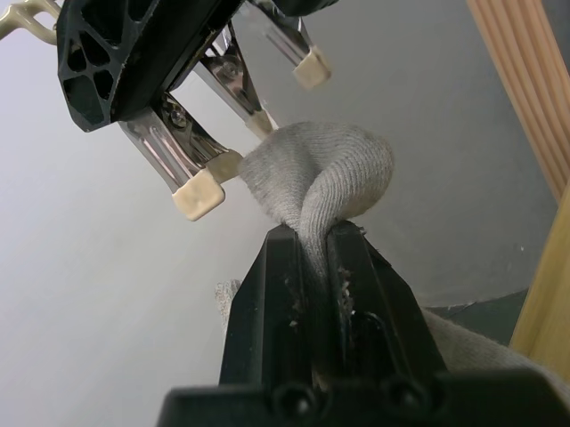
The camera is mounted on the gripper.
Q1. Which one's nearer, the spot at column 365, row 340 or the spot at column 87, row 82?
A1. the spot at column 365, row 340

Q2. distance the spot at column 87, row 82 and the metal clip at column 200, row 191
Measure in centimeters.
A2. 4.0 centimeters

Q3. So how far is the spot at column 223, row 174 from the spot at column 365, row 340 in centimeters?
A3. 6.6 centimeters

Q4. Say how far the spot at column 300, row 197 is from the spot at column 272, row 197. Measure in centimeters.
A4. 0.9 centimeters

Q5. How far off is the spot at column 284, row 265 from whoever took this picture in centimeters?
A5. 7.4 centimeters

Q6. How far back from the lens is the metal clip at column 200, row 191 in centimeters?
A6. 10.3 centimeters

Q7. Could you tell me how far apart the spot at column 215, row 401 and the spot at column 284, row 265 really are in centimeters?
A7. 3.1 centimeters

